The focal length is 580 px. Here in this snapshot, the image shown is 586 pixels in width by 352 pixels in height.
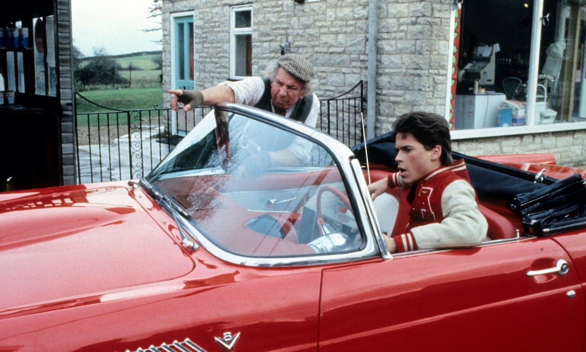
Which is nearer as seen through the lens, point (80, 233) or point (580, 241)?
point (80, 233)

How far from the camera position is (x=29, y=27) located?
5871 millimetres

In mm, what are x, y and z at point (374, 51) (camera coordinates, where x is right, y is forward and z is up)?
(1141, 8102, 1734)

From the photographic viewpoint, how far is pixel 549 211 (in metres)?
2.61

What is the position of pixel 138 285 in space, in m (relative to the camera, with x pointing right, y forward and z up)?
(-0.47, 1.77, -0.33)

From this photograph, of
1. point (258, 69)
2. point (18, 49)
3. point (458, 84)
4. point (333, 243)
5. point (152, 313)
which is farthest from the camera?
point (258, 69)

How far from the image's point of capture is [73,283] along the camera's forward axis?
175 centimetres

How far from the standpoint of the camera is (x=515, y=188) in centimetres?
306

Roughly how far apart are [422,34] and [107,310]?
22.3ft

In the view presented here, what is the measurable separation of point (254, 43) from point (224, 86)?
7.70 metres

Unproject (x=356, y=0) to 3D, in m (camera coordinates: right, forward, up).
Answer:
(0.92, 8.36, 2.53)

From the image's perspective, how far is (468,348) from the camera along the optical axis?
2.17 meters

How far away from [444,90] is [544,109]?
250 centimetres

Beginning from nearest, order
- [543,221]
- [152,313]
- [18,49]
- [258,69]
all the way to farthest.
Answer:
[152,313]
[543,221]
[18,49]
[258,69]

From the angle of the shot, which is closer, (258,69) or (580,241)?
(580,241)

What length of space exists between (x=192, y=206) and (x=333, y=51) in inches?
274

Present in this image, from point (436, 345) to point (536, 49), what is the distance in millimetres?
8129

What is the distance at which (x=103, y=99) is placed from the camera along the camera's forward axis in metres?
20.8

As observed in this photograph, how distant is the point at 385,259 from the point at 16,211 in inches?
61.1

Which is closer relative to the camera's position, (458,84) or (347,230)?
(347,230)

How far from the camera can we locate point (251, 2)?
35.0 feet

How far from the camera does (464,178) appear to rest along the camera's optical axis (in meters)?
2.69

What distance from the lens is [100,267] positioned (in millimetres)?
1859
